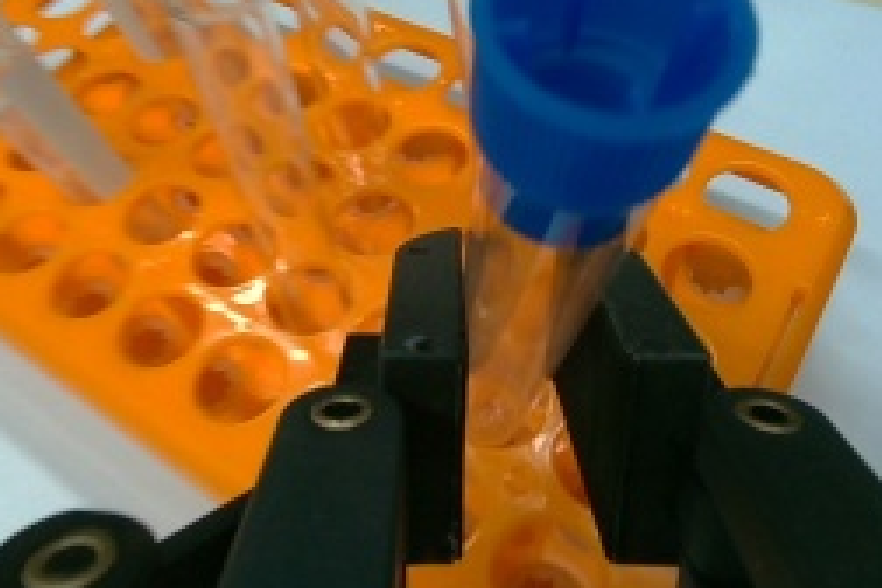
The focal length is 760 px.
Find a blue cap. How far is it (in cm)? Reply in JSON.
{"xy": [610, 12], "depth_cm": 5.4}
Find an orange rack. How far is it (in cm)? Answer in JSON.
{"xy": [117, 285], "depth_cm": 16.8}
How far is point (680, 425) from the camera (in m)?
0.072
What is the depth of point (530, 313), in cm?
7.2
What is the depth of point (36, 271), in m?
0.168
